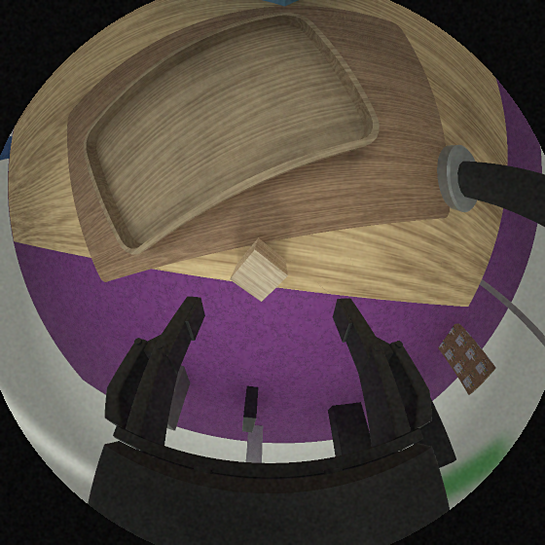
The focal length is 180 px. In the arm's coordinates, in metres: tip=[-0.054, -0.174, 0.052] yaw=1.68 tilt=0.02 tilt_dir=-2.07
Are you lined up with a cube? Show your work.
Cube: at (260, 271)
Going straight down, the gripper lands at: (269, 282)
Error right in the image ~ -0.009 m
Error up in the image ~ 0.010 m
Image right, in the arm's axes = (cos(yaw), sin(yaw)) = (cos(1.68), sin(1.68)) = (-0.109, 0.994)
Image up, in the arm's axes = (-sin(yaw), cos(yaw)) = (-0.994, -0.109)
Move = error right * image right + error up * image up = -0.009 * (-0.109, 0.994) + 0.010 * (-0.994, -0.109) = (-0.009, -0.010) m
Target = tip + move = (-0.054, -0.174) + (-0.009, -0.010) = (-0.063, -0.184) m
Distance to move = sqrt((-0.009)**2 + (-0.010)**2) = 0.013 m
Lined up (within 0.02 m)? 0.013 < 0.02, so yes
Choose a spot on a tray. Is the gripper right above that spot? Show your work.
Tray: at (222, 124)
Going straight down, the gripper lands at: (269, 282)
Error right in the image ~ -0.048 m
Error up in the image ~ 0.144 m
Image right, in the arm's axes = (cos(yaw), sin(yaw)) = (cos(1.68), sin(1.68)) = (-0.109, 0.994)
Image up, in the arm's axes = (-sin(yaw), cos(yaw)) = (-0.994, -0.109)
Move = error right * image right + error up * image up = -0.048 * (-0.109, 0.994) + 0.144 * (-0.994, -0.109) = (-0.138, -0.063) m
Target = tip + move = (-0.054, -0.174) + (-0.138, -0.063) = (-0.192, -0.237) m
Distance to move = sqrt((-0.138)**2 + (-0.063)**2) = 0.152 m
Lined up (within 0.02 m)? 0.152 >= 0.02, so no
